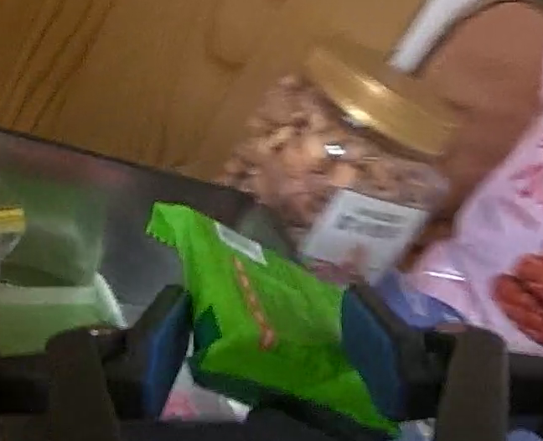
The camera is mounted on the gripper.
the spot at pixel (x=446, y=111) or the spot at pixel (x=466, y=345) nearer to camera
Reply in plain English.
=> Going with the spot at pixel (x=466, y=345).
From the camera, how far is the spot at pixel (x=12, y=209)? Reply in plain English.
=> It's about 0.240 m away.
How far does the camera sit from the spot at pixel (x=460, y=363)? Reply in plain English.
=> Roughly 0.092 m from the viewpoint.
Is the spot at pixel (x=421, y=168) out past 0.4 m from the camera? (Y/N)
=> N.
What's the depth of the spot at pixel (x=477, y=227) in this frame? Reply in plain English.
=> Depth: 0.439 m.
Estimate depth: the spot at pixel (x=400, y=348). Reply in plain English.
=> That's 0.110 m.
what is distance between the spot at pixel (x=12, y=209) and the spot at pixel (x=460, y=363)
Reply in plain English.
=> 0.201 m
